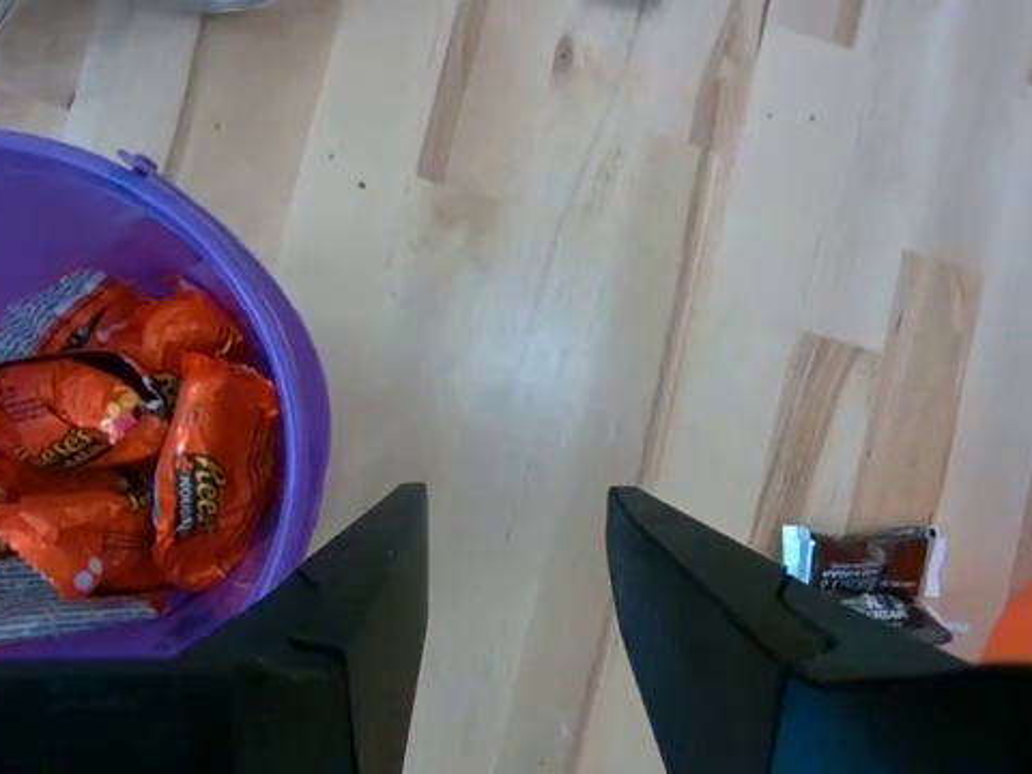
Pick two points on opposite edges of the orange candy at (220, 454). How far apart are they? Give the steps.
Physical size ≈ 7.1 cm
Edges: (191, 587), (240, 366)
Apparent size = sqrt((240 - 191)^2 + (587 - 366)^2) = 226 px
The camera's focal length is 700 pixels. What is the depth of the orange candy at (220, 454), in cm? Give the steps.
Depth = focal length * physical size / apparent size = 700 * 7.1 / 226 = 22.0 cm
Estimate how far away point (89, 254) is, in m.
0.216
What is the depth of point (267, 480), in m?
0.216
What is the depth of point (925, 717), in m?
0.044
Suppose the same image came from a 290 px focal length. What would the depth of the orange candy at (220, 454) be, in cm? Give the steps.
Depth = focal length * physical size / apparent size = 290 * 7.1 / 226 = 9.1 cm
